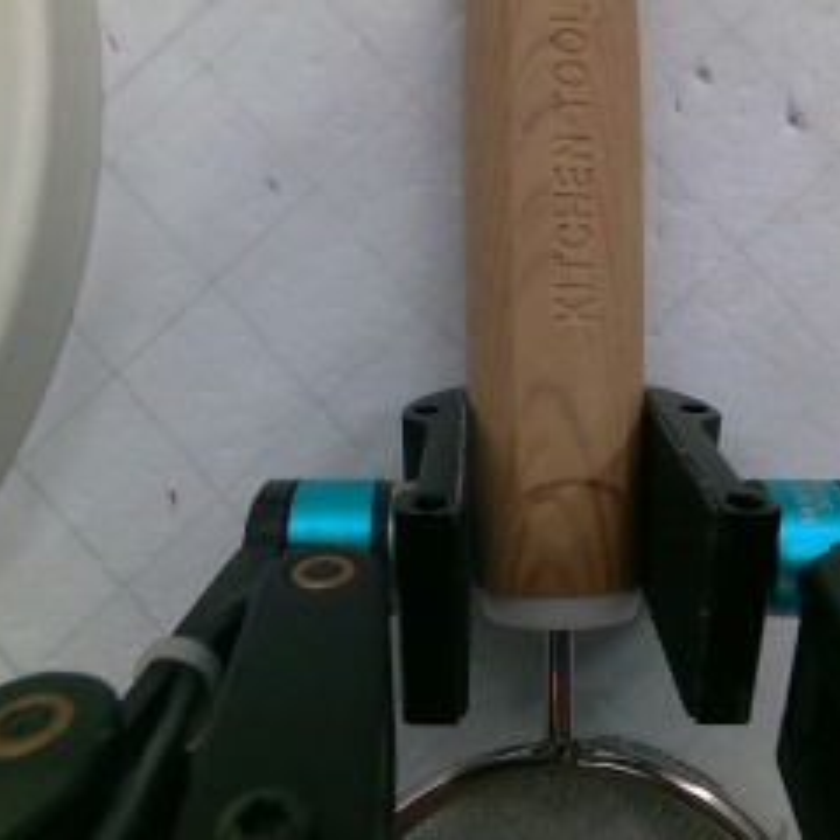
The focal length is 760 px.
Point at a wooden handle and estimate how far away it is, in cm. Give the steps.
Position in the image: (554, 225)
Endpoints: (470, 299), (638, 299)
Span in pixels = 638 - 470 = 168 px
Actual span: about 1.9 cm
Distance from the camera = focal length * actual span / span in pixels = 760 * 1.9 / 168 = 8.6 cm
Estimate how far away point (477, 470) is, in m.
0.09
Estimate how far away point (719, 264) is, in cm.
10.9
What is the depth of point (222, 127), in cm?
11.1
